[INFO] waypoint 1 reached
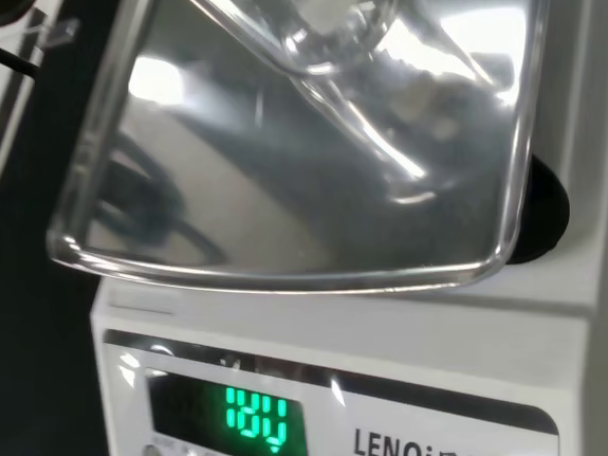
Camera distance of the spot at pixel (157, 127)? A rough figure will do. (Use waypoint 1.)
25 centimeters

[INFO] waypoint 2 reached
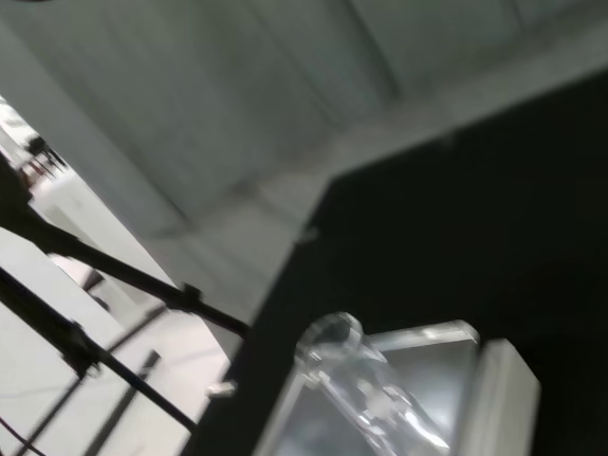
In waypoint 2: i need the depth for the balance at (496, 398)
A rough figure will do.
46 centimeters

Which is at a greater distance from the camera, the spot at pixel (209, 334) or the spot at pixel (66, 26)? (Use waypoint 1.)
the spot at pixel (66, 26)

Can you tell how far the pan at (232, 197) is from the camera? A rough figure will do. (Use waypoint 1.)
21 centimeters

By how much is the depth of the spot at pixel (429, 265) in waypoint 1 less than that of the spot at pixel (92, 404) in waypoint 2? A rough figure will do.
257 centimeters

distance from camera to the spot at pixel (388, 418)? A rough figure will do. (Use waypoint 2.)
48 centimeters

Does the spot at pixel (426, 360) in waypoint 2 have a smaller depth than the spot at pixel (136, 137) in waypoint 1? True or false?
false

